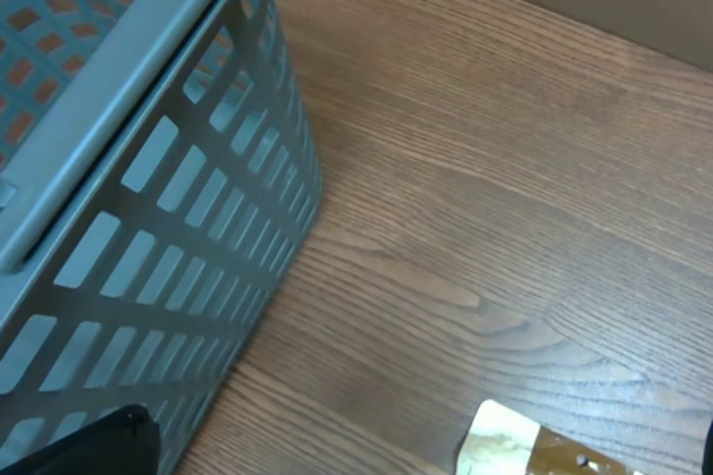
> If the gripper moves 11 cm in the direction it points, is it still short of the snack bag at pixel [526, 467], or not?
Yes
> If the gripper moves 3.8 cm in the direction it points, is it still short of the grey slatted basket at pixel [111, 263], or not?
Yes
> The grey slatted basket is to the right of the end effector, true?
No
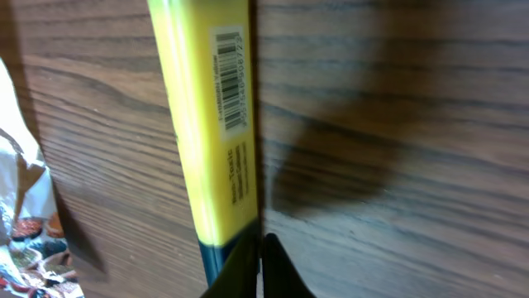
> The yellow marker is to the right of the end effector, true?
No
